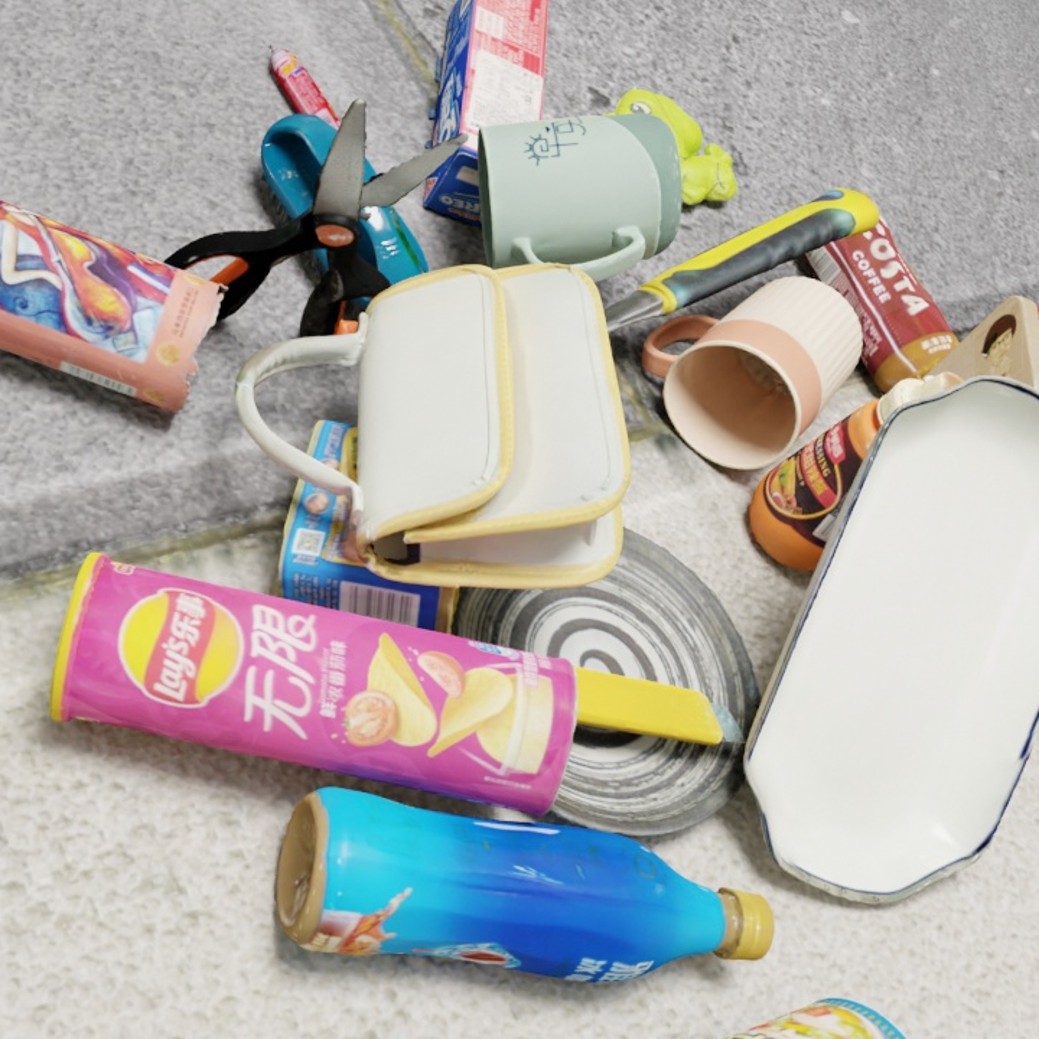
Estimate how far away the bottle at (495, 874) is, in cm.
56.5
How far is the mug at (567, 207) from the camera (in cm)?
74.4
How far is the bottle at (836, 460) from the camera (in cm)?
72.6
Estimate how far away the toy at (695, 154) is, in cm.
92.8
